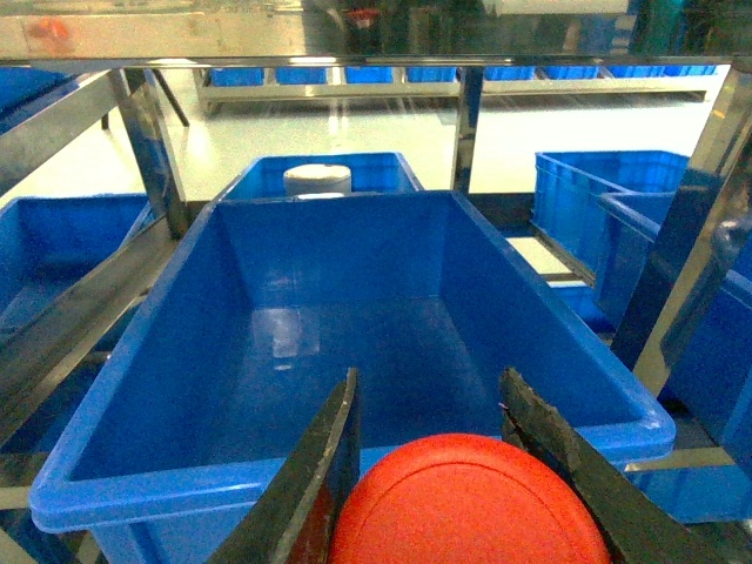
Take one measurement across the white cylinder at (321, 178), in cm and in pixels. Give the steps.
Real span ≈ 13.8 cm
Opposite edges: (283, 180), (350, 177)
Span in the image = sqrt((350 - 283)^2 + (180 - 177)^2) = 67 px
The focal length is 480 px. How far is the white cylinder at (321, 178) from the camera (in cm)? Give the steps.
Depth = focal length * real span / span in the image = 480 * 13.8 / 67 = 98.9 cm
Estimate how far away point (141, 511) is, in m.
0.232
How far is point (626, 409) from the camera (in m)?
0.296
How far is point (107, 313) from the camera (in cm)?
76.3
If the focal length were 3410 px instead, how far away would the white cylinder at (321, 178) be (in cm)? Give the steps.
Depth = focal length * real span / span in the image = 3410 * 13.8 / 67 = 702.4 cm
